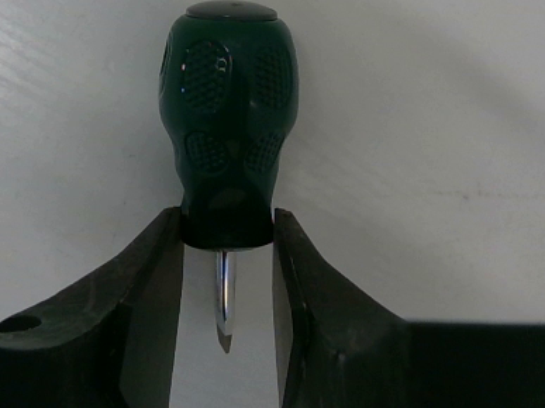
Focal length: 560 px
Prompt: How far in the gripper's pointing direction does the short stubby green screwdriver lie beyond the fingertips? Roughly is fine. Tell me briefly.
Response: About 7 mm, forward only.

